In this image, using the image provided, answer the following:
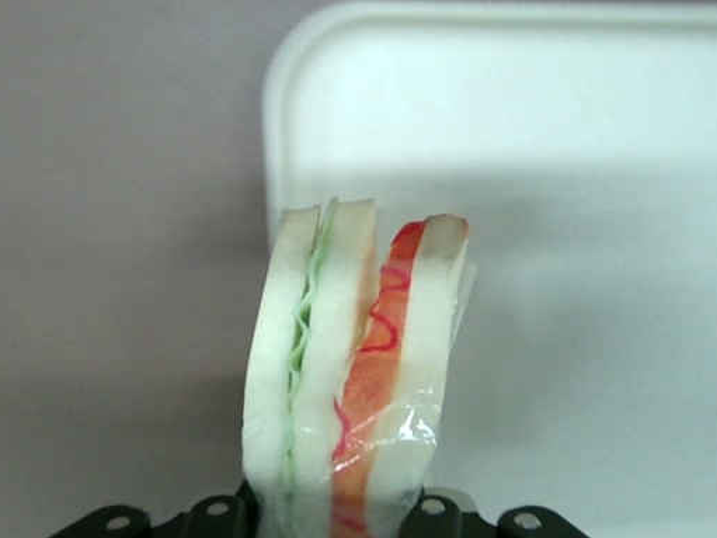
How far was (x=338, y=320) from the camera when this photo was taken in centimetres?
13.4

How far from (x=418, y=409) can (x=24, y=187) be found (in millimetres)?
181

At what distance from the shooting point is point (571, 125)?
7.64 inches

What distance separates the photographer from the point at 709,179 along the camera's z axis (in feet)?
0.645

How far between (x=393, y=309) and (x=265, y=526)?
5.7 centimetres

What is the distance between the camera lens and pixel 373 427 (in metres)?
0.119

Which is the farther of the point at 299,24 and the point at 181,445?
the point at 181,445

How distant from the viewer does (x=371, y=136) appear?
19.9 centimetres

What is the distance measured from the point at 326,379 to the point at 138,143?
13.2 cm

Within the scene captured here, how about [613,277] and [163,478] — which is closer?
[613,277]

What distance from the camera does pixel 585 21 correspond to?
7.34 inches

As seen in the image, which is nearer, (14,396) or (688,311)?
(688,311)

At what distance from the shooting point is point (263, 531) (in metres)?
0.116

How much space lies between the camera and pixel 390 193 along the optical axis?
0.668 ft

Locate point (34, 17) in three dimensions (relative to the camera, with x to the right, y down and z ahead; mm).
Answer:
(-113, -88, 198)

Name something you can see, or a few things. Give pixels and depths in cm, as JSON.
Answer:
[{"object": "sandwich", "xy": [352, 367], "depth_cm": 12.7}]

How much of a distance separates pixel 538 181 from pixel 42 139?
0.608 feet

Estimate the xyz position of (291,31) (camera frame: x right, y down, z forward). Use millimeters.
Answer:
(-23, -83, 195)
